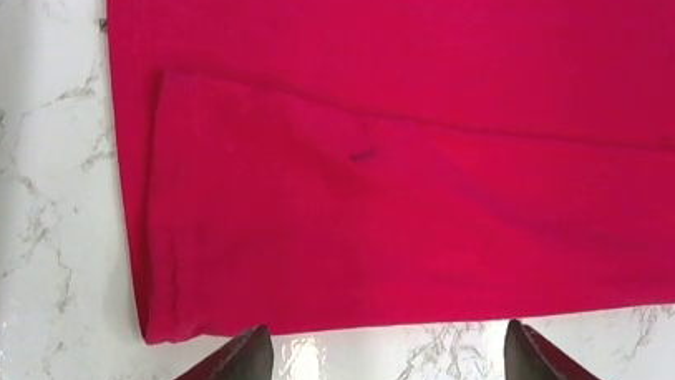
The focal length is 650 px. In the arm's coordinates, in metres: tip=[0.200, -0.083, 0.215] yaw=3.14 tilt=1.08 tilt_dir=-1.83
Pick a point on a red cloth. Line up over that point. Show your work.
Red cloth: pixel (425, 88)
Spot straight below the gripper: (221, 346)
Gap right in the picture ≈ 0.117 m
Gap up in the picture ≈ 0.157 m
Picture right, in the arm's axes = (cos(yaw), sin(yaw)) = (cos(3.14), sin(3.14)) = (-1.000, 0.002)
Picture up, in the arm's axes = (-sin(yaw), cos(yaw)) = (-0.002, -1.000)
Move = gap right × picture right + gap up × picture up = 0.117 × (-1.000, 0.002) + 0.157 × (-0.002, -1.000) = (-0.117, -0.157) m
Goal = tip + move = (0.200, -0.083) + (-0.117, -0.157) = (0.083, -0.240) m
Distance to move = √((-0.117)² + (-0.157)²) = 0.196 m
Already lined up (within 0.02 m)? 0.196 ≥ 0.02, so no
